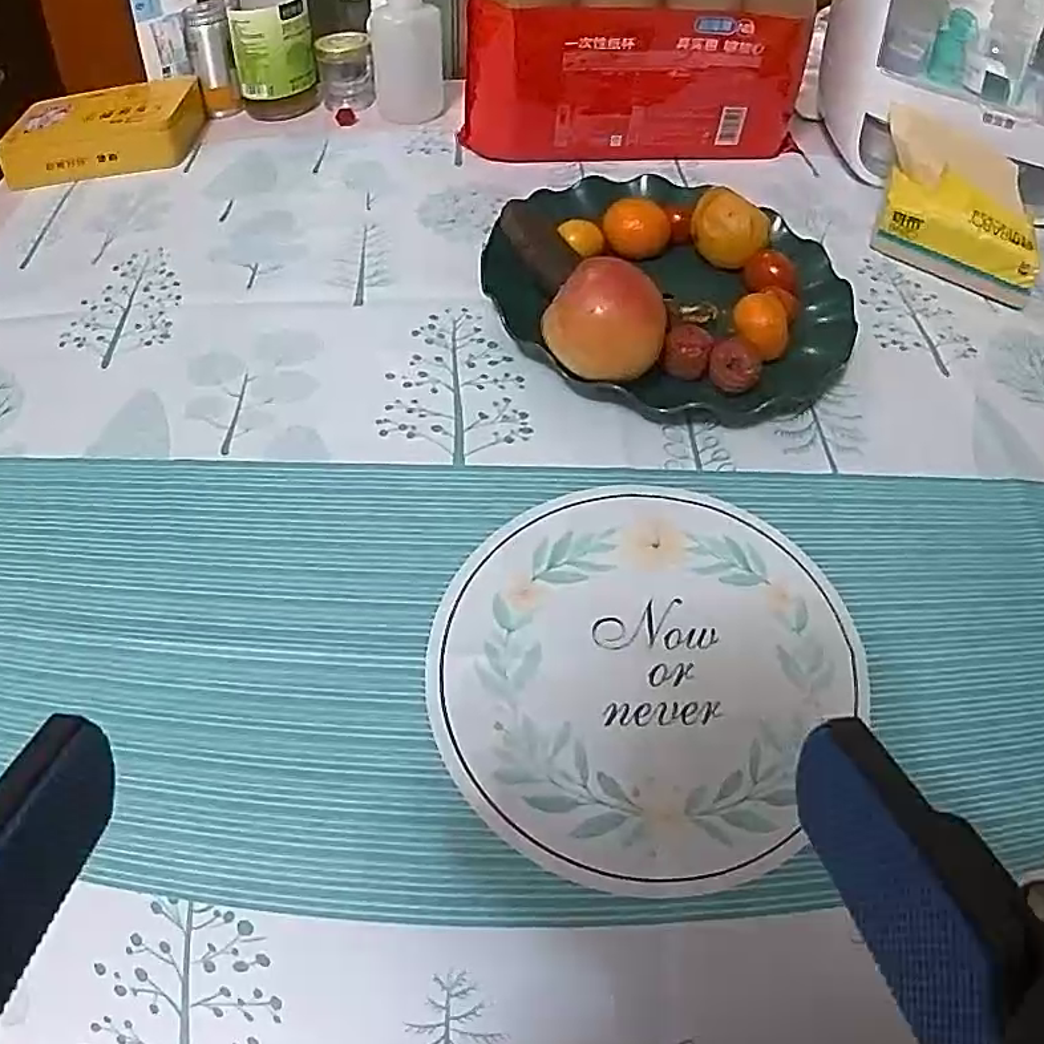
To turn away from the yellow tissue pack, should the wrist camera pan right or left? Left
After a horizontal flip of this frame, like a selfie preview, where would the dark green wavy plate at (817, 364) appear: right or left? Left
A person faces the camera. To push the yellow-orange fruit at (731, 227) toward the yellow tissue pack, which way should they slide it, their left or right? Left
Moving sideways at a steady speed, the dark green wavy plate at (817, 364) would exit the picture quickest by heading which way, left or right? Right
